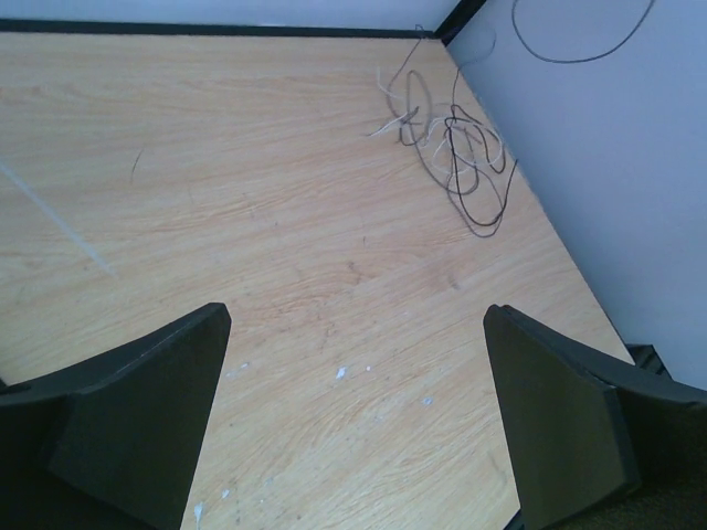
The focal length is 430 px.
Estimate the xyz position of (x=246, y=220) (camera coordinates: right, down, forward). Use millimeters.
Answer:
(-120, -51, 483)

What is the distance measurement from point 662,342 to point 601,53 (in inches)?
20.59

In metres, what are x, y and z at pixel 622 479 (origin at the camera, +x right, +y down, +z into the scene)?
(0.044, 0.035, 0.071)

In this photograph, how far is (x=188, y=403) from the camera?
115mm

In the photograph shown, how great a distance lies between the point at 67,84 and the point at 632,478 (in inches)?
21.50

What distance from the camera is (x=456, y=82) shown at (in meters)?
0.81

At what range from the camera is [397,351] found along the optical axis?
51.6 cm

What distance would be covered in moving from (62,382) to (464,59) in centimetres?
96.2

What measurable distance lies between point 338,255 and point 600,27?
0.59 metres

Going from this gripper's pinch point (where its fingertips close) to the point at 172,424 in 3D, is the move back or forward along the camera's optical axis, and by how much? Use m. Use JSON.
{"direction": "back", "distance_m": 0.044}

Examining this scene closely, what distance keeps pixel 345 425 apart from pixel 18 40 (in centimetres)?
51.0

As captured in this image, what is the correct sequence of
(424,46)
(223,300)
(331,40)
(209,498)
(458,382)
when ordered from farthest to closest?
(424,46), (331,40), (458,382), (223,300), (209,498)

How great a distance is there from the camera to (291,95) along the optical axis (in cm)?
58.9

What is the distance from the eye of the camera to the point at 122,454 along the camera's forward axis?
0.08m

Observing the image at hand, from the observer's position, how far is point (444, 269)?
0.61 metres

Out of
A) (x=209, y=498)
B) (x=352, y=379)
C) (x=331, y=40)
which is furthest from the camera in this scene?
(x=331, y=40)

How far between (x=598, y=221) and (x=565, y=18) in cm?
35.8

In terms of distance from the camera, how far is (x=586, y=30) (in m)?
0.71

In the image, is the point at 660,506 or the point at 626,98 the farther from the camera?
the point at 626,98

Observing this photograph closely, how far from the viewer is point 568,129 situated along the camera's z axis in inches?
30.75

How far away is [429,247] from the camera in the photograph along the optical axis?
610 millimetres

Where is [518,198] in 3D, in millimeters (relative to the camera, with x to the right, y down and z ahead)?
(293, -121, 768)

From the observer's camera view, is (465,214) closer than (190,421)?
No

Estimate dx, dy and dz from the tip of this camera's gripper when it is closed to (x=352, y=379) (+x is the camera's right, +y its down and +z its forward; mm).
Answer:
(5, 106, 324)

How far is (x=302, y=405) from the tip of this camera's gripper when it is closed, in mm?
313

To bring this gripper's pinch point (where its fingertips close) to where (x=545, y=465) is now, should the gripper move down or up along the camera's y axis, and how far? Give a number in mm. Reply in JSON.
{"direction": "down", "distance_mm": 29}
